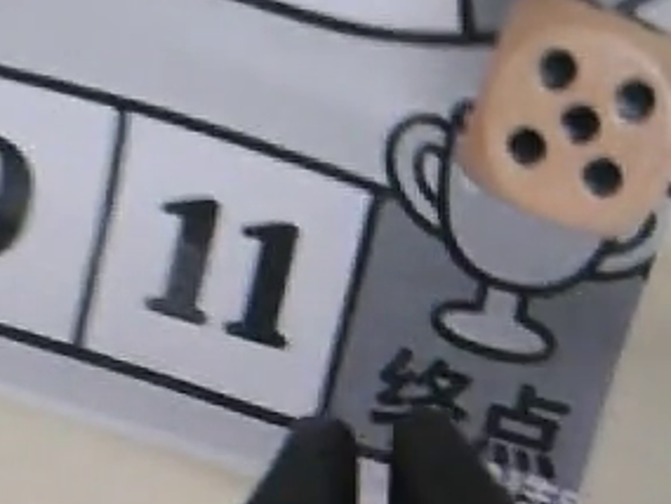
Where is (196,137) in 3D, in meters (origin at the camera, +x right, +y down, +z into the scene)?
(-0.024, -0.020, 0.202)

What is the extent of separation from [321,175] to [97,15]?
0.154ft

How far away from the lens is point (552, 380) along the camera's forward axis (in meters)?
0.205

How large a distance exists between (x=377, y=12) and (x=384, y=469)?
0.272ft

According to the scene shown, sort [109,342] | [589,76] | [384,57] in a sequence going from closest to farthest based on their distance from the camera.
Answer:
1. [589,76]
2. [384,57]
3. [109,342]

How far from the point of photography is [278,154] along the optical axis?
7.90 inches

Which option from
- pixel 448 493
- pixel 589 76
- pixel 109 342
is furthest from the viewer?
pixel 109 342

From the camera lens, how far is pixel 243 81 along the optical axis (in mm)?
198

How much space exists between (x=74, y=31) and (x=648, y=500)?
0.429 ft

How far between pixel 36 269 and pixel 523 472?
9.6 cm

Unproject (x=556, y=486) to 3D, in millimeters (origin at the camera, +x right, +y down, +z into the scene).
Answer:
(40, 42, 211)

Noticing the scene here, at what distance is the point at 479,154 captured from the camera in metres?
0.169

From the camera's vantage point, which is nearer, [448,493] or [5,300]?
[448,493]

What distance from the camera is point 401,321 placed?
0.676ft

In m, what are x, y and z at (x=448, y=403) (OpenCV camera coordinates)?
(0.020, 0.027, 0.209)

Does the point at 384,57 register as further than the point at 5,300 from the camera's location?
No

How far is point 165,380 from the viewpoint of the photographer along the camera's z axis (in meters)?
0.215

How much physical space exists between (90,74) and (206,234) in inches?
1.35

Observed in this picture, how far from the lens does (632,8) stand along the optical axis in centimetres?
18.4

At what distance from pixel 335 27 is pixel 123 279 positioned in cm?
6.0

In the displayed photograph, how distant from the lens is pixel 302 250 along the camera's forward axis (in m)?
0.205

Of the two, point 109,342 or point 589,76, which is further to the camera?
point 109,342

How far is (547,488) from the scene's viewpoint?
211 millimetres
